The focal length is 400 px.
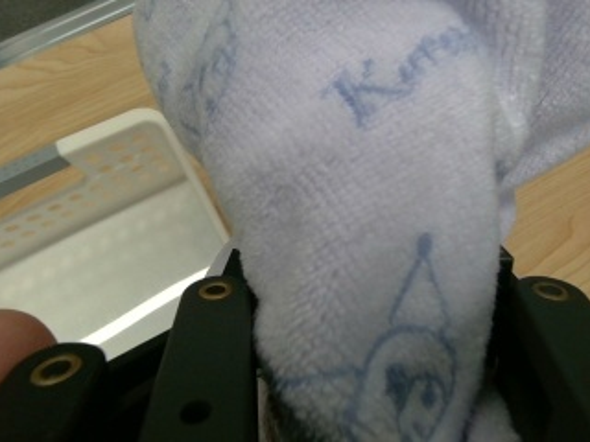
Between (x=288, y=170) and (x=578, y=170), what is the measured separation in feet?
1.160

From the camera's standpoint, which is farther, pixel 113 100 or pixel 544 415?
pixel 113 100

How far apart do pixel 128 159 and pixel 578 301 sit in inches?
10.44

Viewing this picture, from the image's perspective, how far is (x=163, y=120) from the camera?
24.8 centimetres

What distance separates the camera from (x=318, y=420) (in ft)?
0.212

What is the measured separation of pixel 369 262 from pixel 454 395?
1.11 inches

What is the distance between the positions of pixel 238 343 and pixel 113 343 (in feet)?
0.883

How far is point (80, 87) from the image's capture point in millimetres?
344

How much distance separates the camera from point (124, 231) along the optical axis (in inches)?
12.36

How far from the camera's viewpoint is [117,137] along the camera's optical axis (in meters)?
0.249

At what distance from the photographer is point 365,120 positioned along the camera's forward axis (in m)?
0.064

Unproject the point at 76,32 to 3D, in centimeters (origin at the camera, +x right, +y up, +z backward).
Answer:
(-19.3, 16.8, -36.4)

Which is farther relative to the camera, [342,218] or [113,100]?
[113,100]

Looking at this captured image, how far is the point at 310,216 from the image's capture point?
2.60 inches

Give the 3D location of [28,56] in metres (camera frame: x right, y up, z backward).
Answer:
(-0.230, 0.143, -0.357)

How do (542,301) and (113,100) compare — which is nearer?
(542,301)

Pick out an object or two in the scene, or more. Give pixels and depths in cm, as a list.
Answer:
- towel (369, 212): 6.4 cm
- basket (65, 249): 31.1 cm

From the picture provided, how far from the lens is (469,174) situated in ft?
0.211
